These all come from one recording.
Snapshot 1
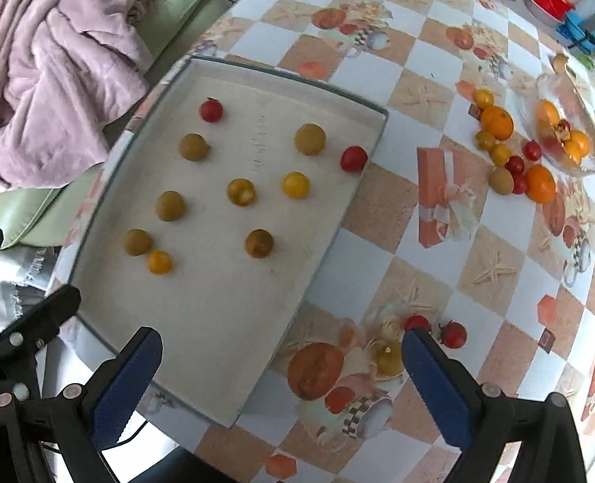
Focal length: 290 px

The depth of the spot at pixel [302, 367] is 219 mm.
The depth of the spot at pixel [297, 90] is 237 mm.
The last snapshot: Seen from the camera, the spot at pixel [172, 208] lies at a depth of 225 mm.
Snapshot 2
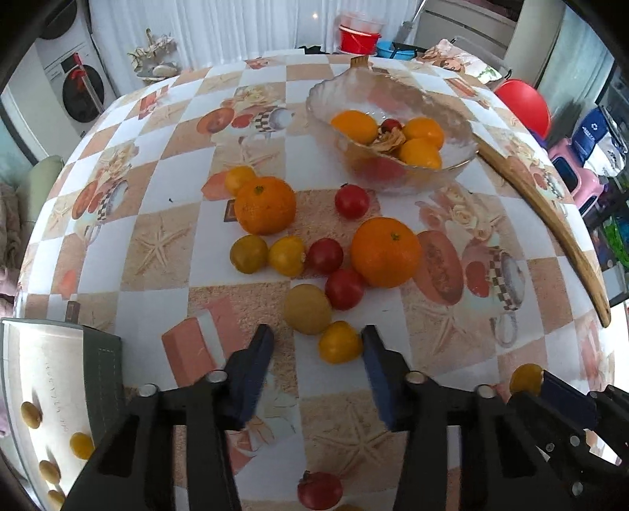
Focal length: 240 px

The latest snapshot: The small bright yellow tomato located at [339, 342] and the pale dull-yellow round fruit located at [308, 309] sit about 22 mm from each other.
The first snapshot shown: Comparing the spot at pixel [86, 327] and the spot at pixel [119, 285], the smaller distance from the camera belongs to the spot at pixel [86, 327].
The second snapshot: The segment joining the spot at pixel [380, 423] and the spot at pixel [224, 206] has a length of 168 mm.
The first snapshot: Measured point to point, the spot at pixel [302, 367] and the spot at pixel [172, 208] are 172 mm apart.
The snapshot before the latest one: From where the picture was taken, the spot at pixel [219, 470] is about 205 mm away.
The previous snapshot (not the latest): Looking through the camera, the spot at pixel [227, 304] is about 228 mm away.
